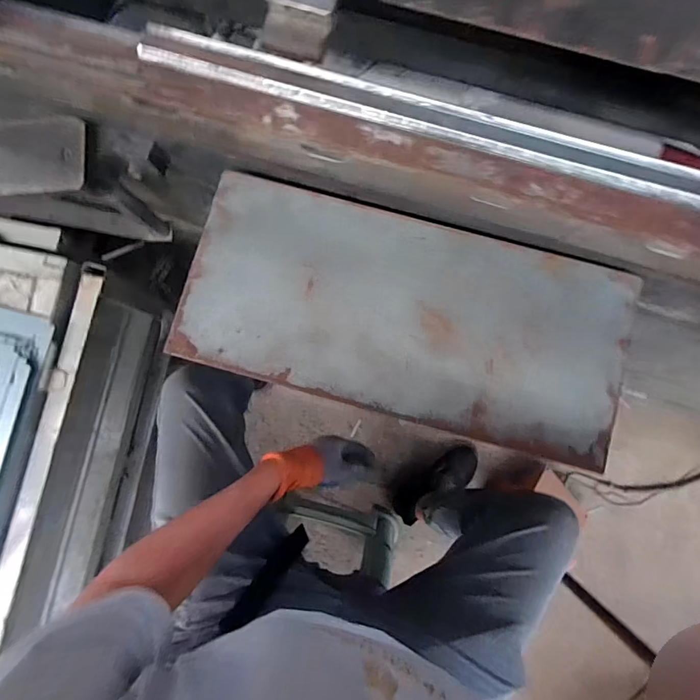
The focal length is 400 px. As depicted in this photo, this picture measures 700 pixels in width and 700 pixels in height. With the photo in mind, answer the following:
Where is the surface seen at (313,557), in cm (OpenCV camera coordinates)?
(-10.5, 59.7, 115.4)

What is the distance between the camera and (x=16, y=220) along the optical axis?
2.401 ft

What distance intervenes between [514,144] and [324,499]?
3.390 ft

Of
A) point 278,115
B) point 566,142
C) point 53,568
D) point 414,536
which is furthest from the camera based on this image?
point 414,536

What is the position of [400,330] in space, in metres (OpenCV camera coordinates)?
(0.063, -0.024, 0.500)

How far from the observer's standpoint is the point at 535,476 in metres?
1.119

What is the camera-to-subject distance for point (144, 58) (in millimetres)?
393

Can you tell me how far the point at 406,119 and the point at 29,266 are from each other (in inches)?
28.13

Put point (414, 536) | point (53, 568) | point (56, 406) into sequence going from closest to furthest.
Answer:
point (56, 406) < point (53, 568) < point (414, 536)

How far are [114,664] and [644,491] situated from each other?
1436 mm

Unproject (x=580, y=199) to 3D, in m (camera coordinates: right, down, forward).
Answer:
(0.226, -0.148, 0.394)

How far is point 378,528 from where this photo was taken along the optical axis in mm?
1128

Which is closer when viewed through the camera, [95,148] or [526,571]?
[95,148]

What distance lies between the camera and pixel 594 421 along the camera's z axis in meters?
0.485

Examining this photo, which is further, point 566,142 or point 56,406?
point 56,406

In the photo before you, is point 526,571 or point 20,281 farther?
point 20,281

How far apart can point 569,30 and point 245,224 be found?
38.2 centimetres

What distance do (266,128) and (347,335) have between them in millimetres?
247

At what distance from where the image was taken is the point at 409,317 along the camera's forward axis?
501mm

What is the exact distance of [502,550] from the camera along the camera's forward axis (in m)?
0.630

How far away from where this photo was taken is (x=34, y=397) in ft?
2.238

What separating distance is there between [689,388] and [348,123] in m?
1.317

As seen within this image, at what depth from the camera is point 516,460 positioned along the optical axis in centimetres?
120.5
